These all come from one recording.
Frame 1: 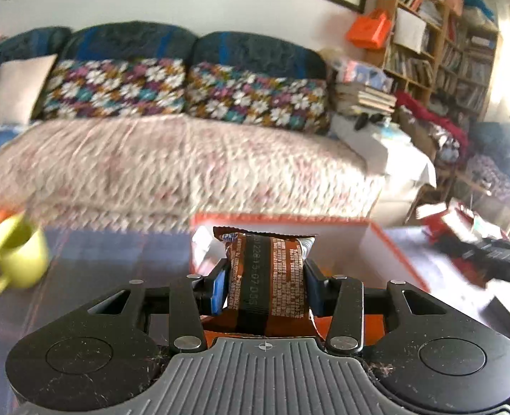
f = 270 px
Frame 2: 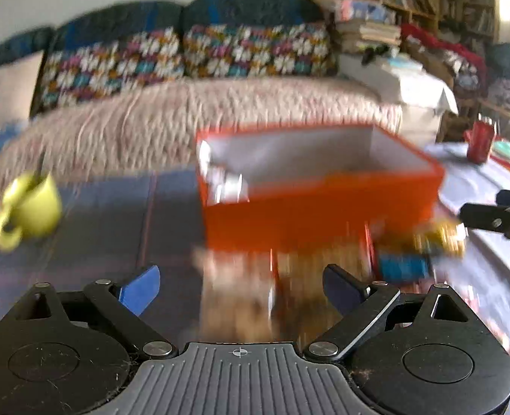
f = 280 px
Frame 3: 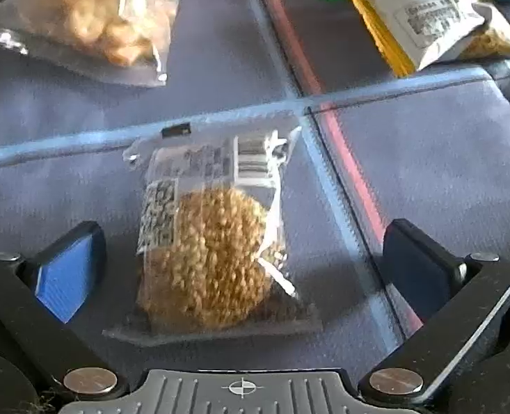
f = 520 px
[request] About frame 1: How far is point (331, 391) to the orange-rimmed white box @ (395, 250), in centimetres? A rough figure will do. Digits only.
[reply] 37
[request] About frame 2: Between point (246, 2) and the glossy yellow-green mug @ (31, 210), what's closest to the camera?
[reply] glossy yellow-green mug @ (31, 210)
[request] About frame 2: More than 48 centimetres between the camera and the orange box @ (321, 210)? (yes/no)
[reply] No
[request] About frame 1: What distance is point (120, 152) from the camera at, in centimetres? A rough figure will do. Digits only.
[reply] 72
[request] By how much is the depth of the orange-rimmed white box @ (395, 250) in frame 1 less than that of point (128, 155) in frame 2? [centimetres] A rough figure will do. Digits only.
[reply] 40
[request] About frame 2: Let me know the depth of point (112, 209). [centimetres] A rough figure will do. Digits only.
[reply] 39
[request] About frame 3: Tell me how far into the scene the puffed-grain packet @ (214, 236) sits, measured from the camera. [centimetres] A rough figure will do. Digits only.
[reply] 14
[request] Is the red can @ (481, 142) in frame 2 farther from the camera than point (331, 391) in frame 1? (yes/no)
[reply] Yes
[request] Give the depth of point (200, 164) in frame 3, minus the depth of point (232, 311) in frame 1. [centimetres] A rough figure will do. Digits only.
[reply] 3
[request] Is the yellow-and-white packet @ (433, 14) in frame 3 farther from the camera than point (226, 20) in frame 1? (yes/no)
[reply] No
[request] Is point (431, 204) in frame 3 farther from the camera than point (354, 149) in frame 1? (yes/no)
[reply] No
